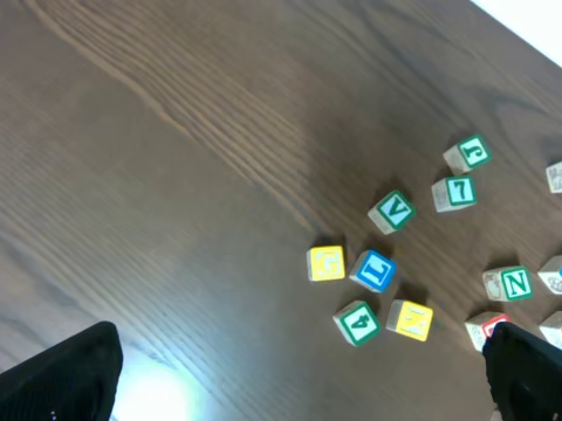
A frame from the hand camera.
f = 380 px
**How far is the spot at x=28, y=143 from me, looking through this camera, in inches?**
15.3 in

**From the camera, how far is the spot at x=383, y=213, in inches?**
14.3 in

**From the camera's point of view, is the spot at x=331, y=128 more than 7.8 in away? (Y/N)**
Y

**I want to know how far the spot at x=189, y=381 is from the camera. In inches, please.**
13.9 in

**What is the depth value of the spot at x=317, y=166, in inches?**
15.7 in

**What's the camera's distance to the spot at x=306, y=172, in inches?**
15.7 in

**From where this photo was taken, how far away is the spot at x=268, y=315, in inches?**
14.5 in

